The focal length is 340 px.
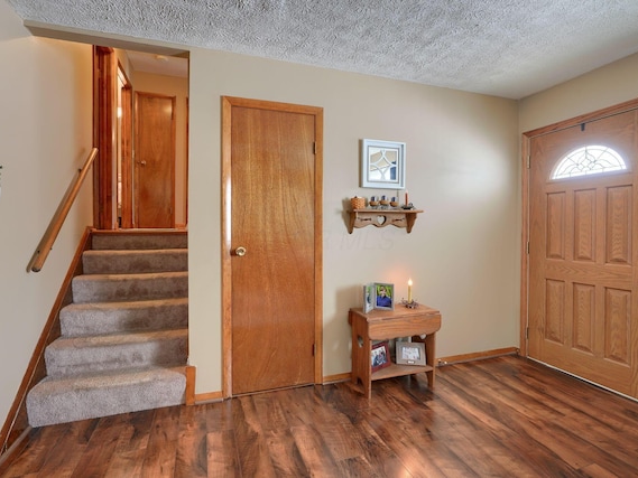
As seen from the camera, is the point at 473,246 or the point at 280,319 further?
the point at 473,246

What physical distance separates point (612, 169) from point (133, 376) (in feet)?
12.0

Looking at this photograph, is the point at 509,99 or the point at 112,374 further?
the point at 509,99

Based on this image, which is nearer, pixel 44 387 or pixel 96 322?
pixel 44 387

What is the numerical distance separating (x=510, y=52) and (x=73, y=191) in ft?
10.8

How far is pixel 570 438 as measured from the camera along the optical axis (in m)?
1.90

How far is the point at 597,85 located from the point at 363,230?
2.07 metres

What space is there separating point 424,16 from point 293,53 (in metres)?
0.90

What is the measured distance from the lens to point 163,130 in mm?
4678

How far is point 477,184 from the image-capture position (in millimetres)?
3057

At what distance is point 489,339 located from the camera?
3.12m

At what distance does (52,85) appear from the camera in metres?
2.37

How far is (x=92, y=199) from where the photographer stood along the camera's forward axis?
325 cm

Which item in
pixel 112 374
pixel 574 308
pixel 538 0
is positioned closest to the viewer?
pixel 538 0

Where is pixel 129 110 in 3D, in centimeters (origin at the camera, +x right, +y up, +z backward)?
(-242, 165, -435)

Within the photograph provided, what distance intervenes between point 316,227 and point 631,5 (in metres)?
2.20

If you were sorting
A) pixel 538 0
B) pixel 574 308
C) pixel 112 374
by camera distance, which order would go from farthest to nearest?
1. pixel 574 308
2. pixel 112 374
3. pixel 538 0

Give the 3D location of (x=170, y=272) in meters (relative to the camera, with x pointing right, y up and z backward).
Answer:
(-1.32, -0.30, -3.03)

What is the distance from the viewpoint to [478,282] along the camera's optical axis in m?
3.08

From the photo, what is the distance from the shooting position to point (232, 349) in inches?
94.4

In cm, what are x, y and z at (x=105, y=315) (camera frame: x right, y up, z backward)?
(-157, -56, -250)

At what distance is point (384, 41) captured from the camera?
219 centimetres

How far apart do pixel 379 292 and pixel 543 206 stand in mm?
1709
